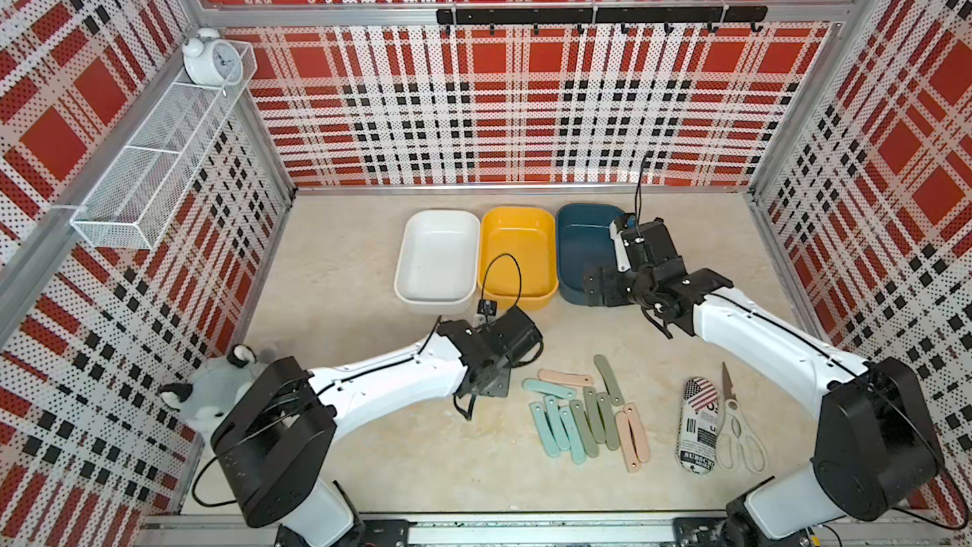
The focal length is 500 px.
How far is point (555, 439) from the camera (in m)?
0.849
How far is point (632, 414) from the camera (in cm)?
87.7
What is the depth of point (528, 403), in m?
0.893
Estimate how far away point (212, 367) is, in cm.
71.6
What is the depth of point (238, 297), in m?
1.055
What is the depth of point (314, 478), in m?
0.457
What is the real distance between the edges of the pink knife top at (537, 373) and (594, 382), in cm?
10.5
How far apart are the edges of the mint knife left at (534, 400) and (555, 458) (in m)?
0.098
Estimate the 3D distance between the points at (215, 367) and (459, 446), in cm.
40.5
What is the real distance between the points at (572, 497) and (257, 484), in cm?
52.8
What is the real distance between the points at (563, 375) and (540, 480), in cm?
18.6
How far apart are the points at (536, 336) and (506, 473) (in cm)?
28.3
